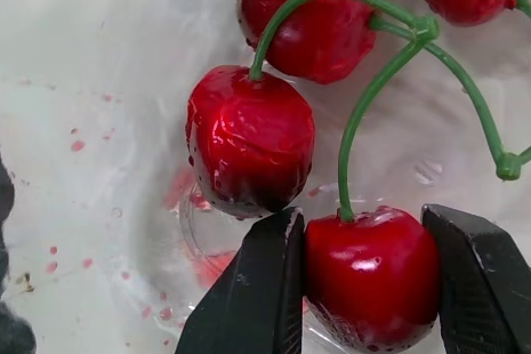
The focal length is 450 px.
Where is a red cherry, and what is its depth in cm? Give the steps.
Location: (249, 130)
Edges: (249, 79), (249, 216)
Span in pixels = 216 − 79 = 137 px
Real span ≈ 2.8 cm
Distance from the camera = focal length × real span ÷ span in pixels = 450 × 2.8 ÷ 137 = 9.2 cm
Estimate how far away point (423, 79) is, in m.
0.106
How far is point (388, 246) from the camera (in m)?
0.084
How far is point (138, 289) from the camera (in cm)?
13.5
